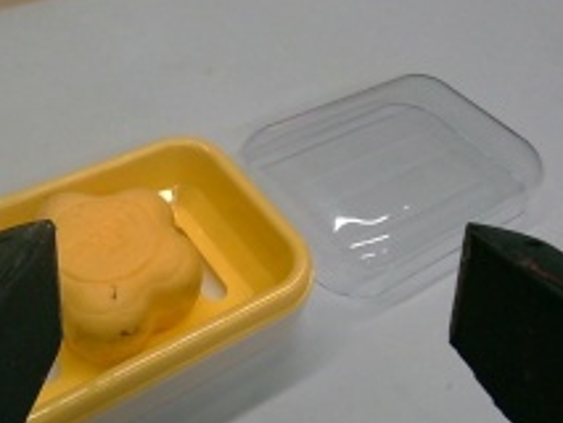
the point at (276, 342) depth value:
22.4 centimeters
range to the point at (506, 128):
33.8 centimeters
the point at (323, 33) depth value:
38.6 centimeters
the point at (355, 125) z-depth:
32.4 centimeters
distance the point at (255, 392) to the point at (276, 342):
2.3 centimeters
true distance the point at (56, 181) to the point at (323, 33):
23.2 centimeters
